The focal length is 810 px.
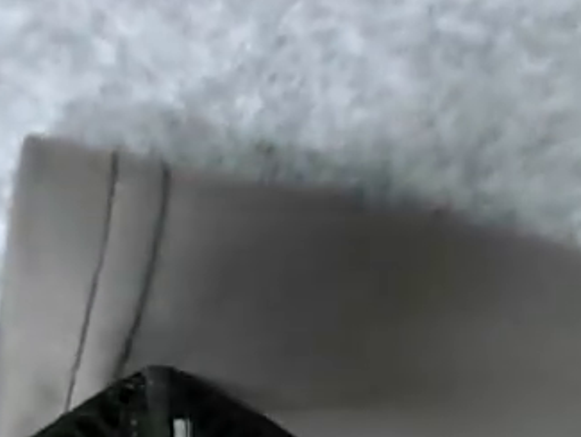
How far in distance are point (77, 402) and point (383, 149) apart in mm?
60

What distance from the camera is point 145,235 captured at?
0.365 ft

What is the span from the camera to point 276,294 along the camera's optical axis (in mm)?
116

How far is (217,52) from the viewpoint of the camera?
10.6 centimetres

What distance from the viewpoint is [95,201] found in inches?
4.31

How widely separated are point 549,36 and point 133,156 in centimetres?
5.6

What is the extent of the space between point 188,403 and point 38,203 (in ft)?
0.118

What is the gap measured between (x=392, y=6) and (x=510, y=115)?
2.3 cm

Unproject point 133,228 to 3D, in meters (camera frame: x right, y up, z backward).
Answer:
(-0.022, -0.001, -0.111)

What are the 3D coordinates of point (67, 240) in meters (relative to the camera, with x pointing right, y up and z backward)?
(-0.031, -0.003, -0.111)

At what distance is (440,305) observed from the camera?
0.119 metres

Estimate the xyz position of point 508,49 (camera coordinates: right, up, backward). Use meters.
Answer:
(0.028, 0.022, -0.110)

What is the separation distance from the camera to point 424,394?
12.5 centimetres

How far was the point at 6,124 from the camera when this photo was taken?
0.352 ft

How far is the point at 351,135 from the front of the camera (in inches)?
4.45

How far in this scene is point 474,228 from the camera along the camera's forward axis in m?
0.118

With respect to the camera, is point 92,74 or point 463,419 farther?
point 463,419

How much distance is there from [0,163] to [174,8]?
0.106 feet

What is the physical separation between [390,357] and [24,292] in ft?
0.180
